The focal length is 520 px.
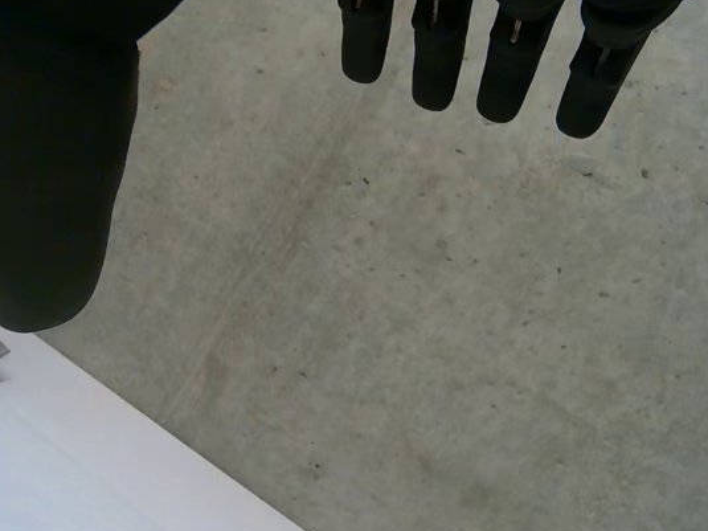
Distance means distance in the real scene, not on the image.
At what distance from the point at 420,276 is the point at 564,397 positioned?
0.23 meters

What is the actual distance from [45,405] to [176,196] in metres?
0.31

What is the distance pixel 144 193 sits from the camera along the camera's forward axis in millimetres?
736

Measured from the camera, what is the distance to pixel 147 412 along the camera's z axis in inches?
27.81

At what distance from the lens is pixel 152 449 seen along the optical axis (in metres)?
0.63

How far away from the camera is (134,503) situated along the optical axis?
1.681 ft

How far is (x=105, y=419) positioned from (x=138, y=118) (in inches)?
16.50

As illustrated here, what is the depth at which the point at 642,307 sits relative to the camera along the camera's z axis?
0.61m

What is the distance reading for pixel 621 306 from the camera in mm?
618

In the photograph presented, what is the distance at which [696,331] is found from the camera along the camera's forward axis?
60.2 centimetres

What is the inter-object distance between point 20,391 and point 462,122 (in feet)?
2.03

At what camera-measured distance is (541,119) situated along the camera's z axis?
0.65 meters

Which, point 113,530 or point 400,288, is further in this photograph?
point 400,288

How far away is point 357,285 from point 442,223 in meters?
0.13

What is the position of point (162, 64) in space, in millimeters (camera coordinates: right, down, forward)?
(-277, -290, 750)

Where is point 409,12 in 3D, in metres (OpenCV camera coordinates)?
(0.073, -0.334, 0.696)

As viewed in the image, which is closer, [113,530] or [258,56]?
[113,530]

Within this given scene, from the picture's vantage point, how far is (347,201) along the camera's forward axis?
0.69m

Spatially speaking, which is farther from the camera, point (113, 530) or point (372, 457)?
point (372, 457)

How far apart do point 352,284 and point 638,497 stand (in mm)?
418

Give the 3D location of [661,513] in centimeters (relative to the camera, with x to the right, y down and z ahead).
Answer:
(35.1, 28.3, 59.0)
